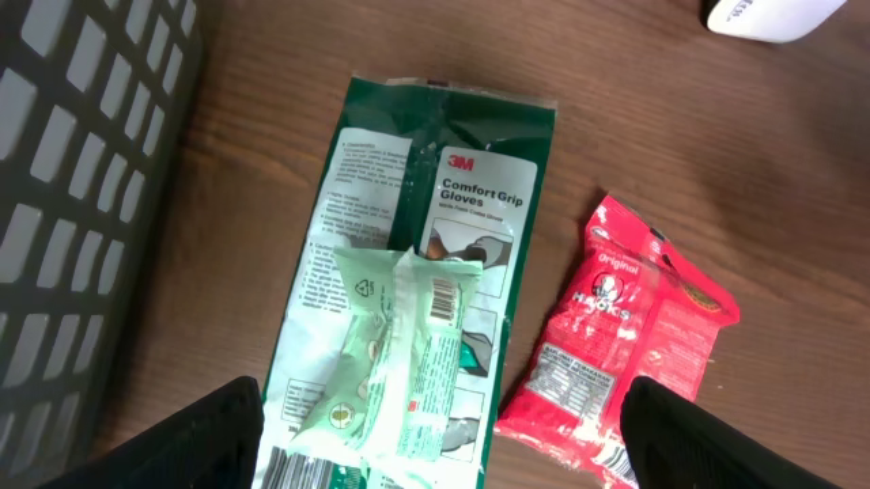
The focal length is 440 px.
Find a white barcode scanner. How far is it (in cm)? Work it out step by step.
Position in the image: (775, 21)
Edges: (707, 21), (821, 21)
Size in pixels = 821 - 707 = 114 px
Real size ≈ 8.3 cm
Depth = focal length × real size / size in pixels = 440 × 8.3 / 114 = 32.0 cm
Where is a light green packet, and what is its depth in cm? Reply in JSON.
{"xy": [375, 421], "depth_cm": 21.6}
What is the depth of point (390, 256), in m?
0.244
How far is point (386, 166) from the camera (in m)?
0.275
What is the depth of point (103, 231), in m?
0.211
